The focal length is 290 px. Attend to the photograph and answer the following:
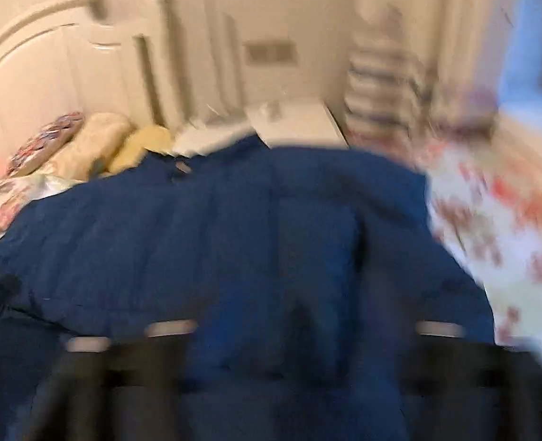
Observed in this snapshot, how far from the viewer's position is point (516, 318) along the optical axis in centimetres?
15.6

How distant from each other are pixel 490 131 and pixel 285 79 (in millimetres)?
778

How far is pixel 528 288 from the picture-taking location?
0.560 ft

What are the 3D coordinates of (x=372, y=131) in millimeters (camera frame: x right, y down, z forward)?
(278, -245, 748)

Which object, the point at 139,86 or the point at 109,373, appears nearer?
the point at 109,373

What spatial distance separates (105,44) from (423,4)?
1050mm

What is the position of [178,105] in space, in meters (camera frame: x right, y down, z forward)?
(-0.351, -0.413, 0.986)

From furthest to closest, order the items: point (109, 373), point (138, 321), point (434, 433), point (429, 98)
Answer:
point (429, 98) → point (138, 321) → point (109, 373) → point (434, 433)

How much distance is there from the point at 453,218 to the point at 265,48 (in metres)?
0.91

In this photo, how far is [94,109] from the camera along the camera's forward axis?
3.242ft

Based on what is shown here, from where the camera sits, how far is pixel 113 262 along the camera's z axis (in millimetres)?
202

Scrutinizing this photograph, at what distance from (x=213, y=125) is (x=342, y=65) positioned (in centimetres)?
51.3

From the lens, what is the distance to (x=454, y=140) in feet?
1.20

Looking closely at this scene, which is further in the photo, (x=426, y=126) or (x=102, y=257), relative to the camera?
(x=426, y=126)

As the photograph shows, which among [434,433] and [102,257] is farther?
[102,257]

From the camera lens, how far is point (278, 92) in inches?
39.59

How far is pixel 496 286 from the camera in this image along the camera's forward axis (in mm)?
183

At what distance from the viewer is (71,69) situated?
0.87 m

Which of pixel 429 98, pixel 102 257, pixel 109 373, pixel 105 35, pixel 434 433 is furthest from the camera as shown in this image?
pixel 105 35

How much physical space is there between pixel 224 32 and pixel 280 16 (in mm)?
205

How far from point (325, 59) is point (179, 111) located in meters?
0.57

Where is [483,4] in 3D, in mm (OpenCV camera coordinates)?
(272, -282, 228)

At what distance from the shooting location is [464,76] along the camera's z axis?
310mm
